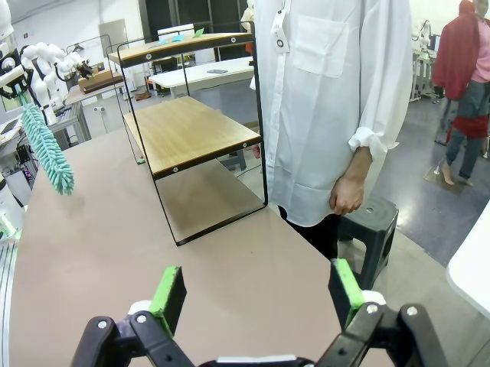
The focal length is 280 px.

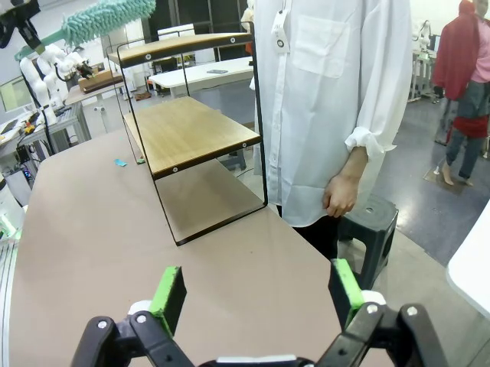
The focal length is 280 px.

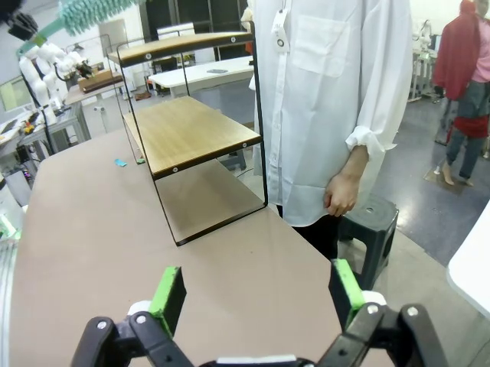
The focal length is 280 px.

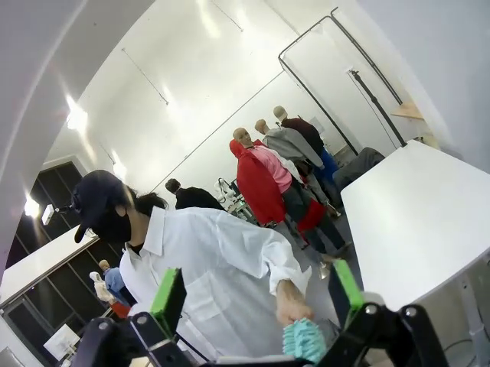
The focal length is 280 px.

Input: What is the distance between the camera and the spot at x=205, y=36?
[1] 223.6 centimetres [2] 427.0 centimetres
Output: 2
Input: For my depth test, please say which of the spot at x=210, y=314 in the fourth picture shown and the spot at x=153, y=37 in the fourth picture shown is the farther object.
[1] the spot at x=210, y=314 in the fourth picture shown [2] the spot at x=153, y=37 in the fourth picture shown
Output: 2
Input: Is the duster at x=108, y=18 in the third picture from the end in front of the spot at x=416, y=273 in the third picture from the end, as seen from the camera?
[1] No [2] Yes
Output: 2
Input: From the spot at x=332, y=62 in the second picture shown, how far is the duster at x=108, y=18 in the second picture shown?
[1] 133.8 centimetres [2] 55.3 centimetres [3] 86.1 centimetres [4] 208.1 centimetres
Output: 2
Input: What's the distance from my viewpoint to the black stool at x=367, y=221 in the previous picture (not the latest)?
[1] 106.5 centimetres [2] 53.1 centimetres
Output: 1
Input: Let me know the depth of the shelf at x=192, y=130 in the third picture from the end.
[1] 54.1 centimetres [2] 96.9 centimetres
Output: 1
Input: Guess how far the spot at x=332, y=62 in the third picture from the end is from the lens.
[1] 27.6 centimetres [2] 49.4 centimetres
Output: 2
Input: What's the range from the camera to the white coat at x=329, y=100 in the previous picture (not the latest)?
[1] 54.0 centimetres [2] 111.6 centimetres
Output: 1
